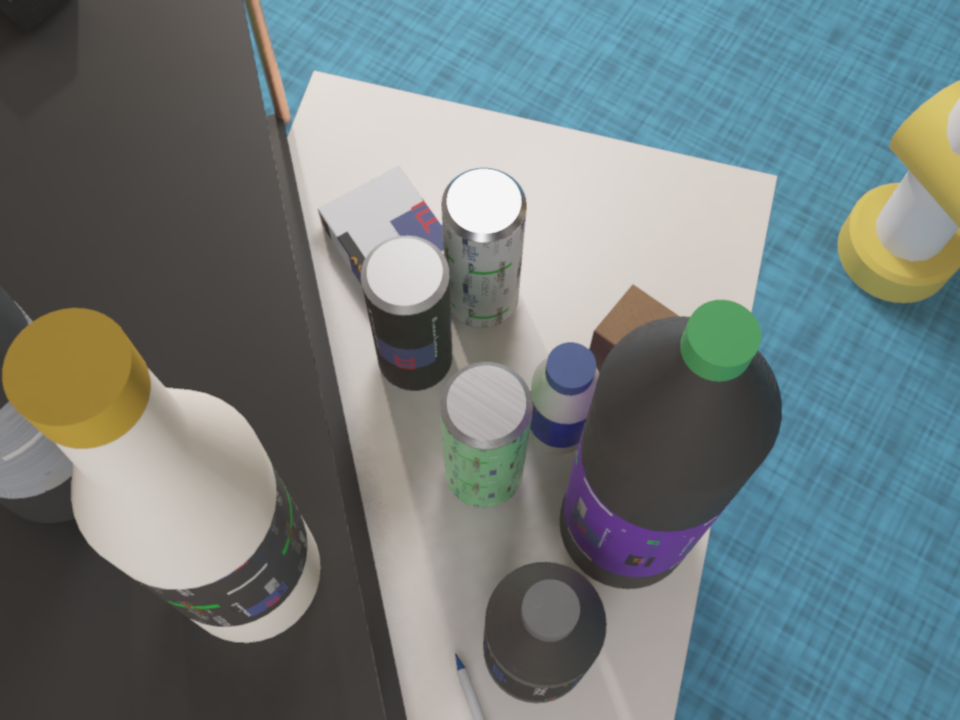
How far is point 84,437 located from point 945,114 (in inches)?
22.88

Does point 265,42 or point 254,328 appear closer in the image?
point 254,328

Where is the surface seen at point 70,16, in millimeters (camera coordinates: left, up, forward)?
(218, 183, 584)

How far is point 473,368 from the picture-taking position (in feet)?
2.066

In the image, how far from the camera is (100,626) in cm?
46.1

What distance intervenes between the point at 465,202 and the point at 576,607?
0.254 m

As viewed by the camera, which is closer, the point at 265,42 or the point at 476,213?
the point at 476,213

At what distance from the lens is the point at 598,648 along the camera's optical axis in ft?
1.970

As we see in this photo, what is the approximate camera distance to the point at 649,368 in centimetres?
48.4

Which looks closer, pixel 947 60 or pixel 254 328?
pixel 254 328

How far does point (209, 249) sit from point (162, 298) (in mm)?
33

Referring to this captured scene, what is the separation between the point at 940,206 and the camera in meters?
0.692

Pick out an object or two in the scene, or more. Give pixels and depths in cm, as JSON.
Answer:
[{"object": "can", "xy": [485, 432], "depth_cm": 61.5}]

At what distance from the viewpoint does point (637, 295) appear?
2.382ft

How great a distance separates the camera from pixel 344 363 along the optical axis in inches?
30.53

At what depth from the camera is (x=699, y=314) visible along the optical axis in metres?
0.448

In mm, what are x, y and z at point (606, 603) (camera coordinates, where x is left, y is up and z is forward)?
(-82, -158, 712)

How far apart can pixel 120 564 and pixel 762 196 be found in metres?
0.622
